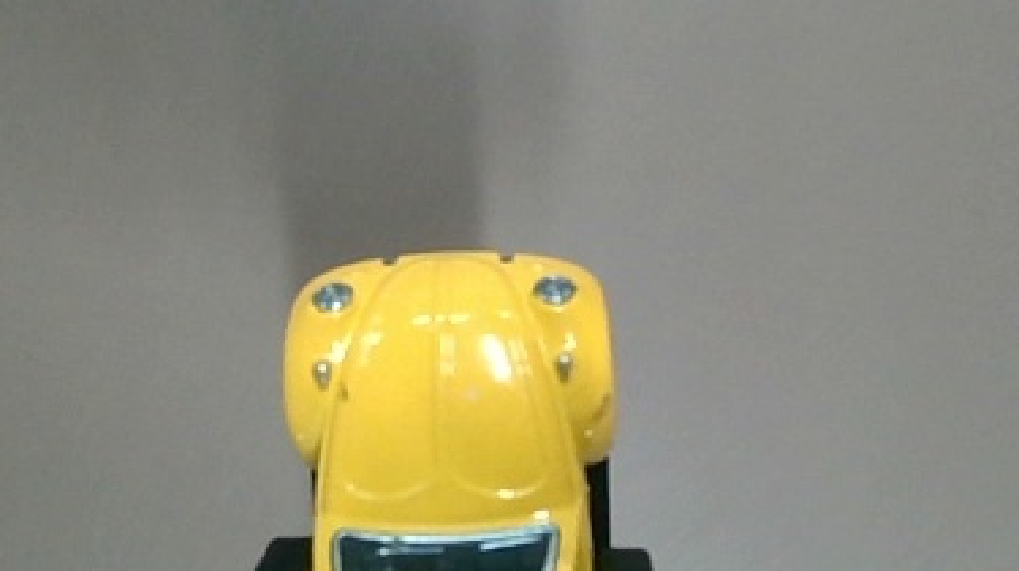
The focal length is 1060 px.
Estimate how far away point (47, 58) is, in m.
0.256
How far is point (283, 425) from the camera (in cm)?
27.0
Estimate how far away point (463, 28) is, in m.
0.264
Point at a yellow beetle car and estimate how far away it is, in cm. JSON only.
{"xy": [447, 373], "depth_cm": 13.9}
